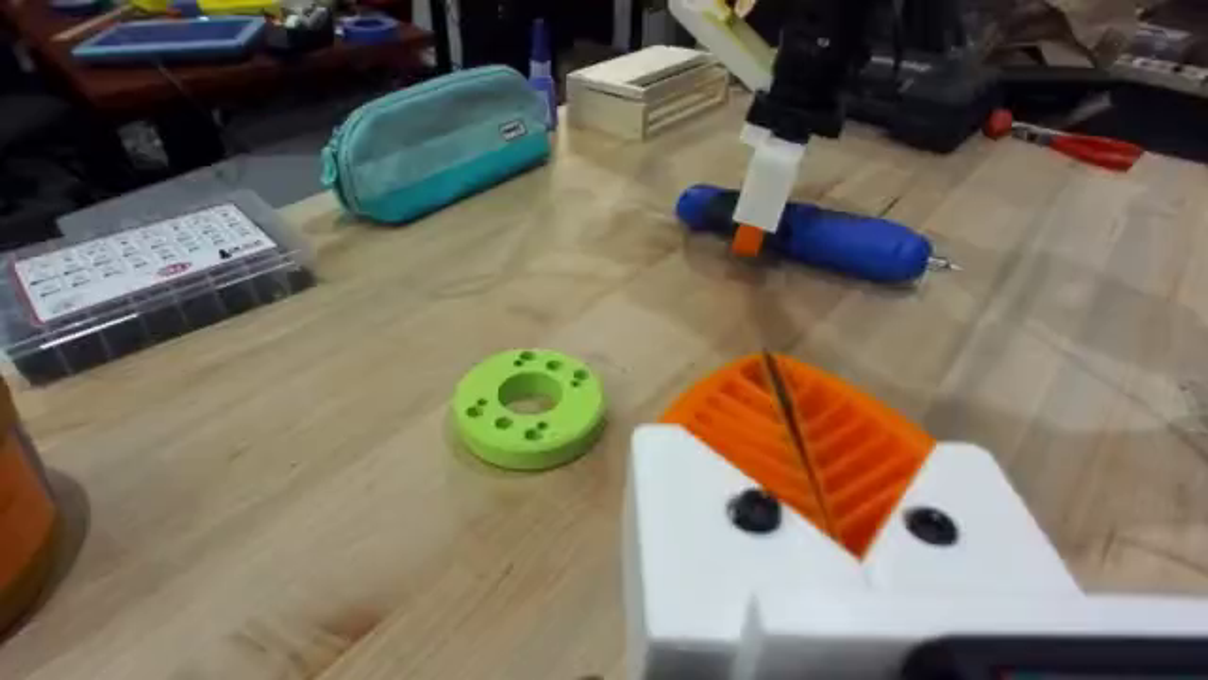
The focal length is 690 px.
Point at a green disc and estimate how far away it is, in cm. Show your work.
Location: (531, 395)
Opposite edges: (453, 409), (603, 409)
Span in pixels = 603 − 453 = 150 px
True span ≈ 8.5 cm
Depth = focal length × true span ÷ span in pixels = 690 × 8.5 ÷ 150 = 39.1 cm
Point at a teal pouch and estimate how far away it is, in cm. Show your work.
Location: (442, 138)
Opposite edges: (410, 88), (457, 199)
Span in pixels = √((457 − 410)² + (199 − 88)²) = 121 px
True span ≈ 10.2 cm
Depth = focal length × true span ÷ span in pixels = 690 × 10.2 ÷ 121 = 58.2 cm
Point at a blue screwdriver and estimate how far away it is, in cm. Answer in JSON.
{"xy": [871, 248], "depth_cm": 52.6}
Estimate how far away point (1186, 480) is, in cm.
38.9
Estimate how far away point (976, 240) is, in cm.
60.6
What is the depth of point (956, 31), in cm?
89.8
